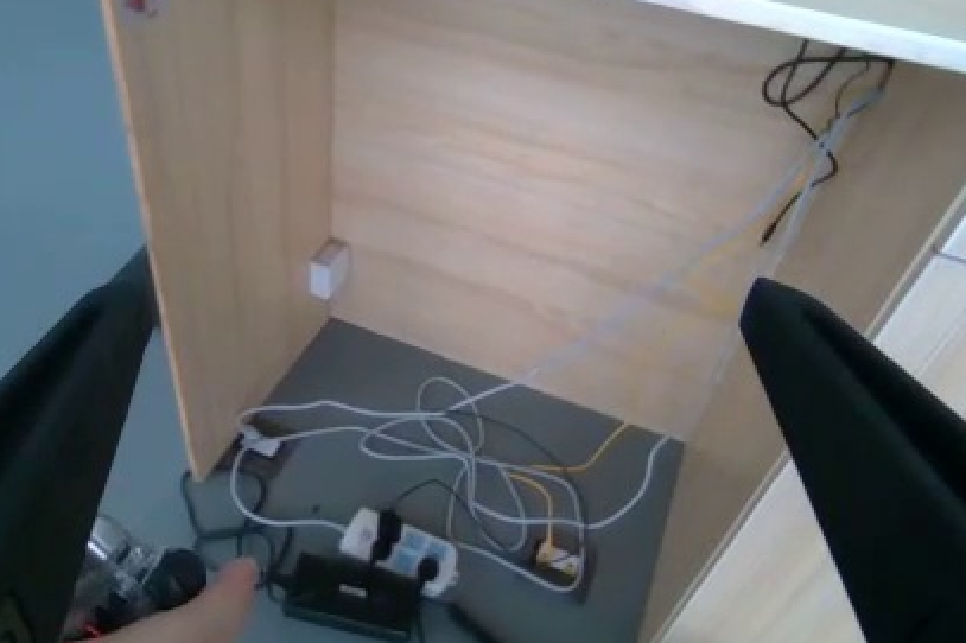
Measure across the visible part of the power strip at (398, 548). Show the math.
True span ≈ 18.1 cm
Opposite edges: (348, 524), (459, 578)
Span in pixels = √((459 - 348)² + (578 - 524)²) = 123 px
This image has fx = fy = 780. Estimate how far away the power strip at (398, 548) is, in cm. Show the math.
Distance from the camera = focal length × true span / span in pixels = 780 × 18.1 / 123 = 114.8 cm
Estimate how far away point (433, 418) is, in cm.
134.1
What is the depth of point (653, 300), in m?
1.194
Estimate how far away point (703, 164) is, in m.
1.034
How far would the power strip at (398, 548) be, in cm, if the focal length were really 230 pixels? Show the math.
Distance from the camera = focal length × true span / span in pixels = 230 × 18.1 / 123 = 33.8 cm
